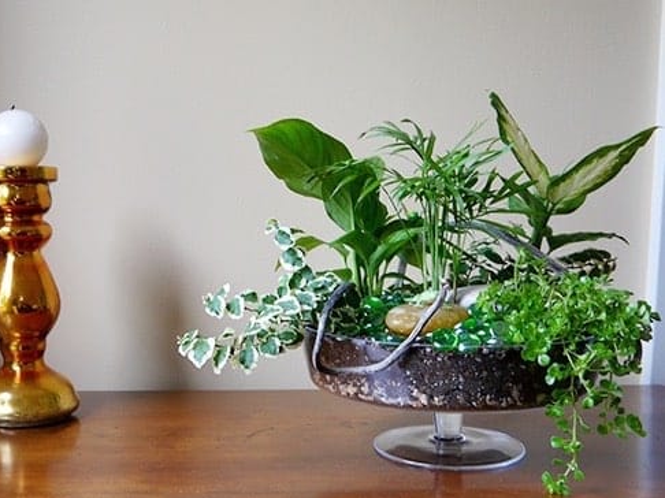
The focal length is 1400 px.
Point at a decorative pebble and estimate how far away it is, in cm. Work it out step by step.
Location: (413, 313)
Edges: (385, 320), (467, 315)
Span in the image = √((467 - 385)² + (320 - 315)²) = 82 px
Physical span ≈ 8.3 cm
Depth = focal length · physical span / span in the image = 1400 · 8.3 / 82 = 141.7 cm
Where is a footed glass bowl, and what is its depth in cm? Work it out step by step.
Location: (431, 394)
Edges: (308, 361), (543, 402)
Span in the image = √((543 - 308)² + (402 - 361)²) = 239 px
Physical span ≈ 24.1 cm
Depth = focal length · physical span / span in the image = 1400 · 24.1 / 239 = 141.2 cm
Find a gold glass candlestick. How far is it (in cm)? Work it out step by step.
Location: (19, 303)
Edges: (17, 168), (25, 426)
Span in the image = √((25 - 17)² + (426 - 168)²) = 258 px
Physical span ≈ 30.1 cm
Depth = focal length · physical span / span in the image = 1400 · 30.1 / 258 = 163.3 cm
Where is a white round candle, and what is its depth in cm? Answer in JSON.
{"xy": [15, 138], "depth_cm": 159.4}
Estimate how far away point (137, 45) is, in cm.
179.9
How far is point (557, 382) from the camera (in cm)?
138.7
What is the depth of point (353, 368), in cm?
141.6
